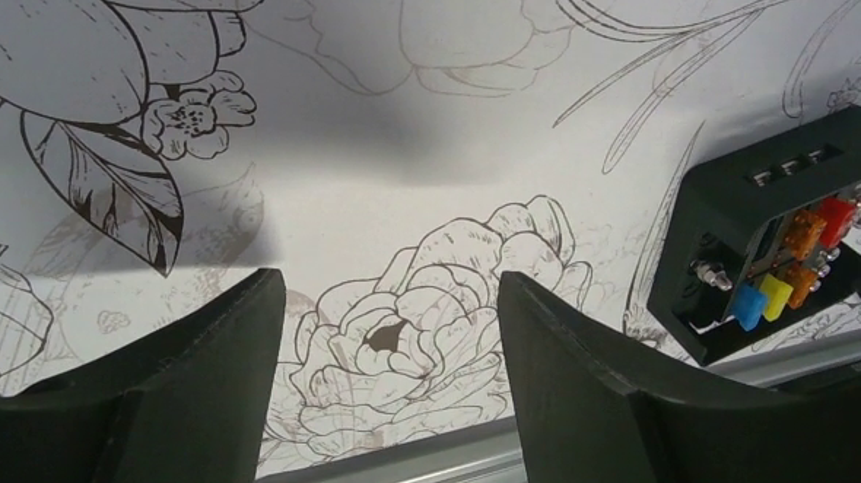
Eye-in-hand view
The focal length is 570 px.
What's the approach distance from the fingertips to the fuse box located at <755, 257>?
About 4 cm
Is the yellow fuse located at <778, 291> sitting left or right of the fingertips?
Right
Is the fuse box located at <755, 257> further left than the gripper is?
No
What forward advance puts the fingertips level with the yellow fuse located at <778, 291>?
About 4 cm
